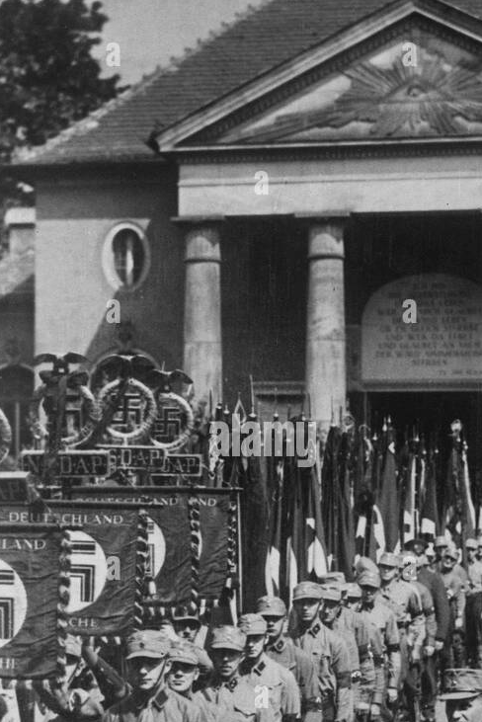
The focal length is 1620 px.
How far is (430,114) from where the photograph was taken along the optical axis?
30.8m

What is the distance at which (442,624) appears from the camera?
1788 cm

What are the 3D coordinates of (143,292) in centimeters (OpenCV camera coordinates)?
(-204, -142, 3431)

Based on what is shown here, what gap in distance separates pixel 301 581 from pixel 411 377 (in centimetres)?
2014

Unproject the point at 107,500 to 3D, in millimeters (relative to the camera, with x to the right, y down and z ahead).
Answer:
(-916, 952, 11074)

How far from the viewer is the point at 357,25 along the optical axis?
3043cm

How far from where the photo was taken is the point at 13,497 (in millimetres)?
9196

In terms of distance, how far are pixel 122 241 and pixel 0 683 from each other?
25.8 metres

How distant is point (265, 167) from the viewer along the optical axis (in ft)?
104

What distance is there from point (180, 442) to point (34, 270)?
85.3ft

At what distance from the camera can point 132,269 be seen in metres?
34.5

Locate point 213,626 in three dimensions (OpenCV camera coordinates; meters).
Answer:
(-0.19, 1.88, 11.39)

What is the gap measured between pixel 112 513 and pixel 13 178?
28.4m

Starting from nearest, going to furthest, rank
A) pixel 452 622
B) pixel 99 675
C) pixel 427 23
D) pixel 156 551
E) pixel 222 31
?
1. pixel 99 675
2. pixel 156 551
3. pixel 452 622
4. pixel 427 23
5. pixel 222 31

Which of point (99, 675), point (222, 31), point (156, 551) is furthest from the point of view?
point (222, 31)

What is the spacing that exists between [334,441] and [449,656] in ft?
10.5

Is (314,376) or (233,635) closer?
(233,635)

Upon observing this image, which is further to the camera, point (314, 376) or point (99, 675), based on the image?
point (314, 376)

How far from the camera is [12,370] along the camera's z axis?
116ft

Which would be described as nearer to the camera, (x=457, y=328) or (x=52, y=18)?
(x=457, y=328)

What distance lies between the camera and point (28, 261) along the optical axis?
127 feet

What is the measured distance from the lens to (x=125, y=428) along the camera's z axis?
38.3 feet

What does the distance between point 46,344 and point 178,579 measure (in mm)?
23293
